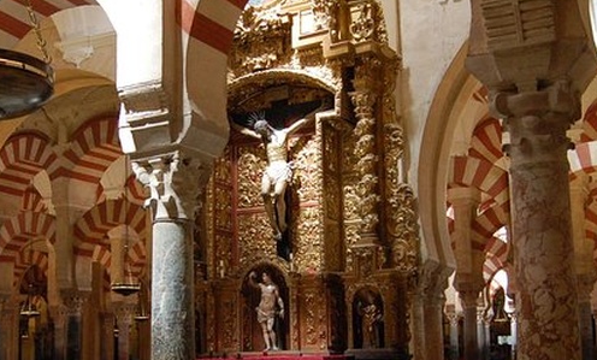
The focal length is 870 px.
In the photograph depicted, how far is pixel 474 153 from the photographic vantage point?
1299cm

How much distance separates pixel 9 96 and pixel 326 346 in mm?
4111

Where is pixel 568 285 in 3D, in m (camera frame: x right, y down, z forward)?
(1.04, 0.41, 3.38)

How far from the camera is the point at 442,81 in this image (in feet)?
26.5

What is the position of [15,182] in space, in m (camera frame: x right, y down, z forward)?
(-4.29, 0.04, 13.05)

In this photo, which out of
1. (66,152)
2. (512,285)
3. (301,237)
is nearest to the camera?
(301,237)

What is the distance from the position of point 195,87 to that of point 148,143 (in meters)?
0.43

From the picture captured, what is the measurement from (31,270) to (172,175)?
2073cm

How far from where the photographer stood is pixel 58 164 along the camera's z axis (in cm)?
1303

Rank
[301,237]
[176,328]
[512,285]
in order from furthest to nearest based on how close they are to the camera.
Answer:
1. [512,285]
2. [301,237]
3. [176,328]

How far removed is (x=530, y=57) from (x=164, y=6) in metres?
2.25

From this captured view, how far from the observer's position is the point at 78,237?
13594 millimetres

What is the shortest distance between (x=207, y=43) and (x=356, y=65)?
10.4 feet

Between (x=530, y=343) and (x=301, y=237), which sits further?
(x=301, y=237)

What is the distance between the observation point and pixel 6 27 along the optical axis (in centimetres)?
609

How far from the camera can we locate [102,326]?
18886 mm

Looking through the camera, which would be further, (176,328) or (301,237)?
(301,237)

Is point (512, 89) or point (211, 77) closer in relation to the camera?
point (512, 89)

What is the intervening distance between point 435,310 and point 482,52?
4.86 metres

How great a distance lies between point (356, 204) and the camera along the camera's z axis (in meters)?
8.06

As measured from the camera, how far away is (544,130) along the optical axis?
3.54m

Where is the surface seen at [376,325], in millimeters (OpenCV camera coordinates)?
(689, 1294, 7702)

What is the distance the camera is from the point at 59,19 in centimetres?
1017
